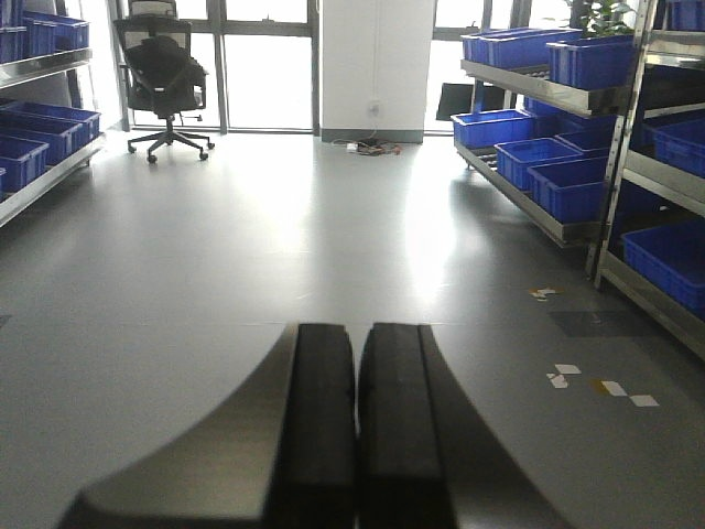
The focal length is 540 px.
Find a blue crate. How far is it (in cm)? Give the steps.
Location: (480, 129)
Endpoints: (454, 132), (533, 124)
Size in pixels = sqrt((533 - 454)^2 + (132 - 124)^2) = 79 px
Actual size ≈ 50.4 cm
Depth = focal length * actual size / size in pixels = 540 * 50.4 / 79 = 344.5 cm
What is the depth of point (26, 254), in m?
2.453
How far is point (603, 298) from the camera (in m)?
2.150
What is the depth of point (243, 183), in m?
3.539
